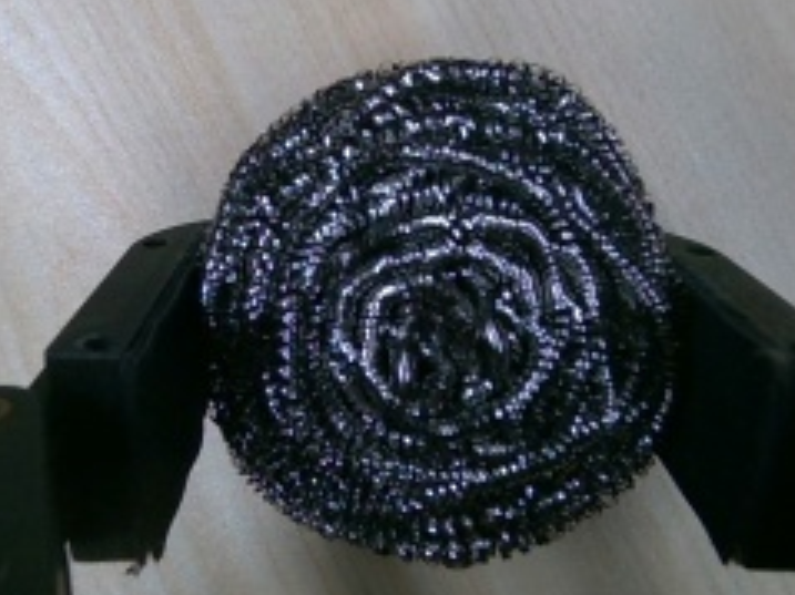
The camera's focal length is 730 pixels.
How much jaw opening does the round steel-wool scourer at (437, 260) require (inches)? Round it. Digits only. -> 2
